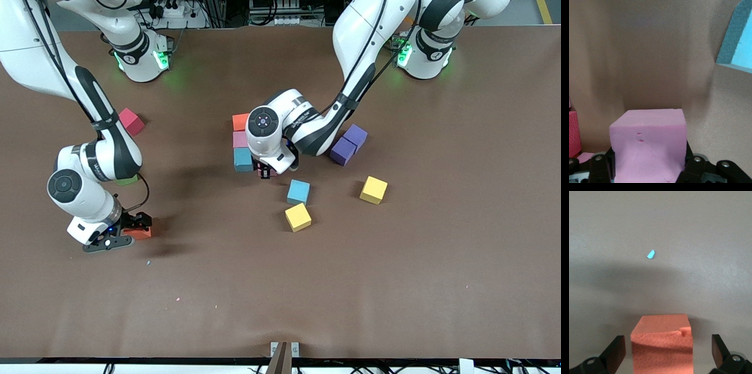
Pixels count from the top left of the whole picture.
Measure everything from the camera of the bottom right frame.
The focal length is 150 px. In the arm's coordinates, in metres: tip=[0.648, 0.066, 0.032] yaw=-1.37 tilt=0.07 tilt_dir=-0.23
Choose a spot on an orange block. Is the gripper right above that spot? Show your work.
Orange block: at (661, 345)
Where the gripper would land: (668, 336)
Error right in the picture ≈ -0.006 m
Error up in the picture ≈ -0.001 m
Picture right, in the arm's axes = (cos(yaw), sin(yaw)) = (cos(-1.37), sin(-1.37)) = (0.199, -0.980)
Picture up, in the arm's axes = (-sin(yaw), cos(yaw)) = (0.980, 0.199)
Move = error right · picture right + error up · picture up = -0.006 · (0.199, -0.980) + (-0.001) · (0.980, 0.199) = (-0.002, 0.006) m
New position = tip + move = (0.648, 0.066) + (-0.002, 0.006) = (0.646, 0.072) m
Distance to move = √((-0.002)² + 0.006²) = 0.006 m
Lined up (within 0.02 m)? 0.006 < 0.02, so yes
